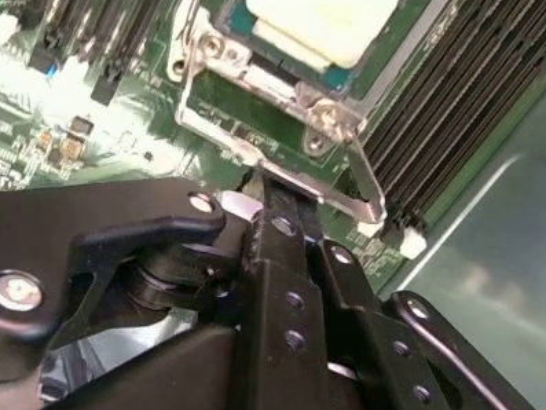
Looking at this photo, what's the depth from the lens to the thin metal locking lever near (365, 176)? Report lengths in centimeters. 20.1 centimeters, roughly.
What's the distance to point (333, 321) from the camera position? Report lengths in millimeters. Somewhere near 109 millimeters.
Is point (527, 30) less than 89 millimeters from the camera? no
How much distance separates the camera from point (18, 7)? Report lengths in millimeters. The camera is 157 millimeters from point (18, 7).
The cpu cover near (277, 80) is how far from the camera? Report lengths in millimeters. Close to 186 millimeters.
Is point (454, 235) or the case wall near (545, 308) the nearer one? Should be the case wall near (545, 308).
